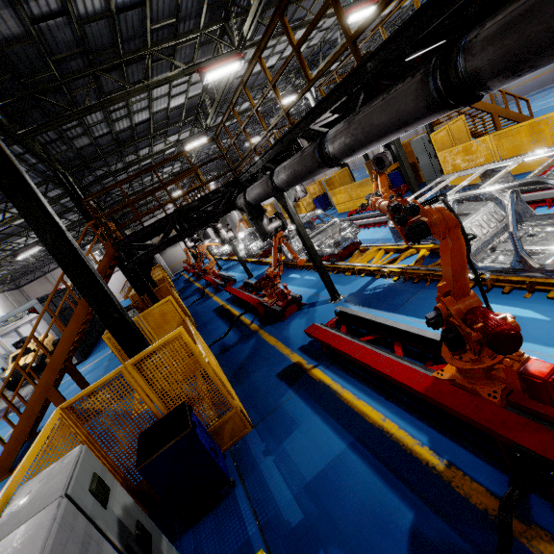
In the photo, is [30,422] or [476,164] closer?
[30,422]

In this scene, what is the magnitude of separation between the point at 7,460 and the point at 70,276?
7.16 meters

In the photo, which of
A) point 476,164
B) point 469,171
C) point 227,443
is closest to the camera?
point 227,443

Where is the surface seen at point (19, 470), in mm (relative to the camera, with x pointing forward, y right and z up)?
(3104, -2569, -1935)

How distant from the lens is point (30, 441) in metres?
10.7

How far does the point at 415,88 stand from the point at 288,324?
663 centimetres

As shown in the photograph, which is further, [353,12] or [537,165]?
[353,12]

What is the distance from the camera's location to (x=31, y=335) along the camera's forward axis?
29.4 feet

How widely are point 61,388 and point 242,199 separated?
47.2 feet

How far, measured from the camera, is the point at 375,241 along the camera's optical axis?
11043 mm

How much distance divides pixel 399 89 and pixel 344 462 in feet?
14.2

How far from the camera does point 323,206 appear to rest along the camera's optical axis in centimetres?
2271

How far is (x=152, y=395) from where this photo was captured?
4800 mm

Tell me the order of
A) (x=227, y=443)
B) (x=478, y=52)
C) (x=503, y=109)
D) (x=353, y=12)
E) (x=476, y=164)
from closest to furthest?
(x=478, y=52)
(x=227, y=443)
(x=476, y=164)
(x=353, y=12)
(x=503, y=109)

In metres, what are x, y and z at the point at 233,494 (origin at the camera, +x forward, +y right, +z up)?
(4.43, -0.62, -3.10)

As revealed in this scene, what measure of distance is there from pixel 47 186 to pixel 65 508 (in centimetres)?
1745

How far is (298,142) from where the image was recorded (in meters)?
5.64

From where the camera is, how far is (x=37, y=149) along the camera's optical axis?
10767 mm

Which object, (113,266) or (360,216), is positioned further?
(360,216)

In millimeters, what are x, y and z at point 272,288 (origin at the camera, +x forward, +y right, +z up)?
(9500, -131, -339)

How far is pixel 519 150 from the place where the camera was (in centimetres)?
952

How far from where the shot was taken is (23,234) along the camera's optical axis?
72.2 ft

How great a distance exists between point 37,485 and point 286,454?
3.01m
